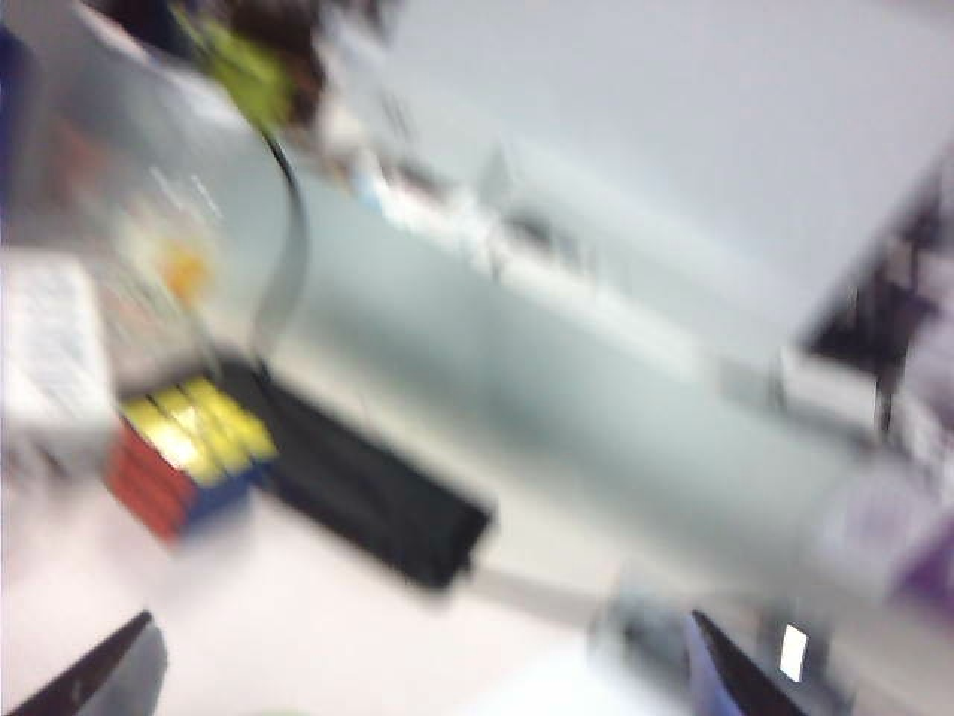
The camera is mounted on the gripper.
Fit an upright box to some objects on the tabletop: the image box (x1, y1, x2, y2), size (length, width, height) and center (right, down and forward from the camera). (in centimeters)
rubik's cube: [107, 379, 276, 543], [15.7, 7.6, 5.5], [-18.6, 4.2, 42.6] cm

